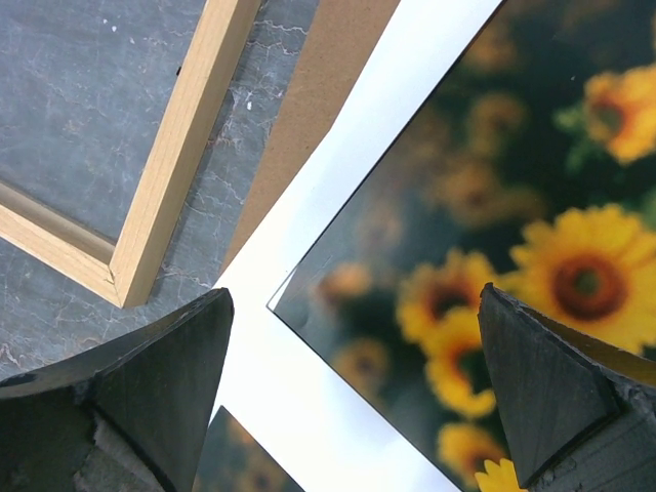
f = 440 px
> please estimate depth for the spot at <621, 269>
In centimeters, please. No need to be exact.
Approx. 15 cm
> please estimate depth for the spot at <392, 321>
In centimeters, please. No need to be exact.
Approx. 18 cm
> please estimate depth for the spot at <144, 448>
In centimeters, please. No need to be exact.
Approx. 9 cm
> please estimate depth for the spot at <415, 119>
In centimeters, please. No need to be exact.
Approx. 18 cm
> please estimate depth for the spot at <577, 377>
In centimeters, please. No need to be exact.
Approx. 8 cm
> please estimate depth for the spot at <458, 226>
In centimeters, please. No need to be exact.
Approx. 17 cm
